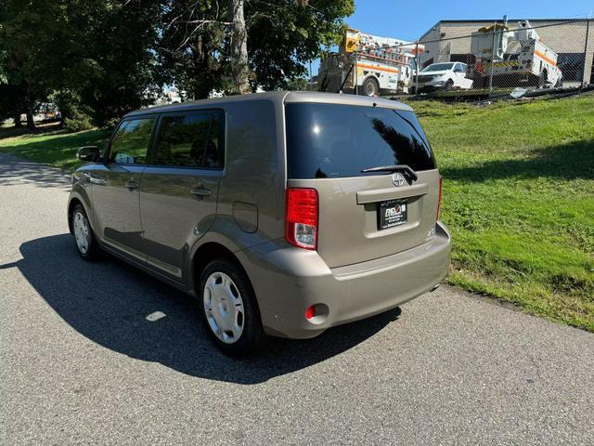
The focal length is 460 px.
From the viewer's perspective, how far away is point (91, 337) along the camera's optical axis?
3611 millimetres

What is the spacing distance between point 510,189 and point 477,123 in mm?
6417

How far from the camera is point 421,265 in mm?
3379

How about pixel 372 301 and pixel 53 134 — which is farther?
pixel 53 134

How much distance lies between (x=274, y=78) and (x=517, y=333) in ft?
60.1

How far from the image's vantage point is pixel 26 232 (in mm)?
6949

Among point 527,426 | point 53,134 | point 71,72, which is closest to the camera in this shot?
point 527,426

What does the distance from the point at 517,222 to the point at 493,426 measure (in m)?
3.90

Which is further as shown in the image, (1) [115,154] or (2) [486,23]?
(2) [486,23]

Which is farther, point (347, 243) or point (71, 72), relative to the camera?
point (71, 72)

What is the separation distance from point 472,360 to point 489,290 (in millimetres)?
1320

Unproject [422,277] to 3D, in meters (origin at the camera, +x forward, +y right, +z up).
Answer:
(3.41, 0.94, -0.40)

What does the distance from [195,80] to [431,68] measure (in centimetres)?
1148

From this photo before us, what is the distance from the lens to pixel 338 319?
2904 millimetres

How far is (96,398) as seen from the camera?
2.85m

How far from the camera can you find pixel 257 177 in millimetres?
3004

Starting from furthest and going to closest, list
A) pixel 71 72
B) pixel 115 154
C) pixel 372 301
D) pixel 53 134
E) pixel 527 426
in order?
pixel 53 134 → pixel 71 72 → pixel 115 154 → pixel 372 301 → pixel 527 426

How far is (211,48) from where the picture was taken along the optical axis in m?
19.1

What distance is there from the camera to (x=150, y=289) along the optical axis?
4629 millimetres

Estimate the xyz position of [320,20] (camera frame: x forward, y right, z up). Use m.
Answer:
(17.97, 0.93, 7.94)

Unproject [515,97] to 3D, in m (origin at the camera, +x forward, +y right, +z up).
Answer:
(15.61, 7.47, 4.30)

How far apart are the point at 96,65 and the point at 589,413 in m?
16.5

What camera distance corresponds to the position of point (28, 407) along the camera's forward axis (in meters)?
2.76
